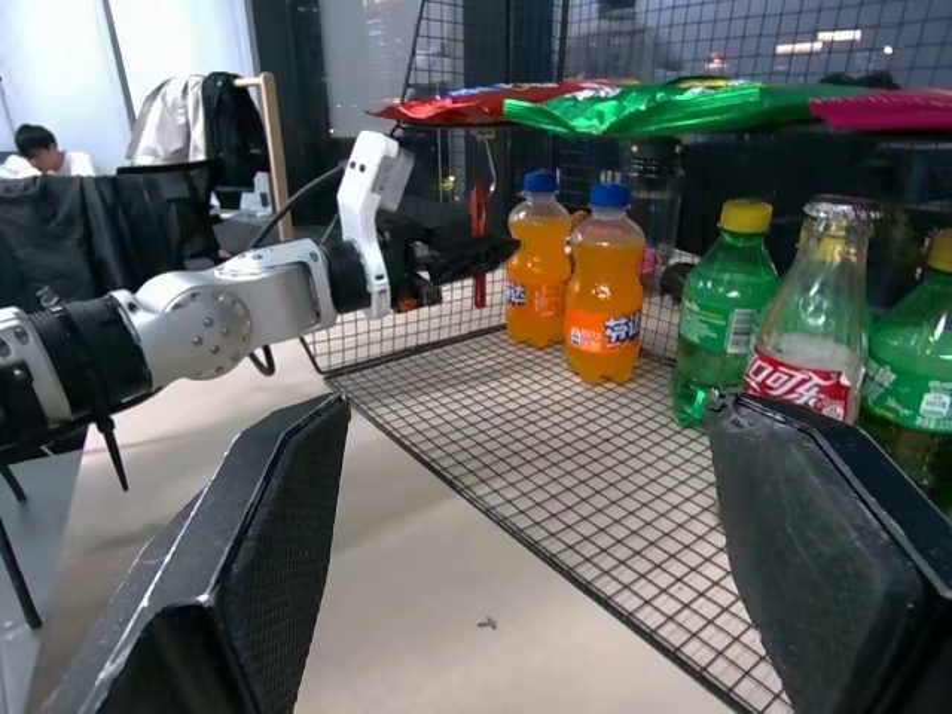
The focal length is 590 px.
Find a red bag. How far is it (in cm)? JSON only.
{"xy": [478, 104], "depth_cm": 32.3}
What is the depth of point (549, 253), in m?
0.511
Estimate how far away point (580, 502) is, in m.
0.337
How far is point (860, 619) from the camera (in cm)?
6.1
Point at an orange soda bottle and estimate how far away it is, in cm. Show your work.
Pixel: (603, 293)
Endpoints: (601, 382), (608, 184)
Size in pixels = sqrt((608 - 601)**2 + (382 - 184)**2) = 198 px
Actual size ~ 15.3 cm
Distance from the camera = focal length * actual size / size in pixels = 590 * 15.3 / 198 = 45.6 cm
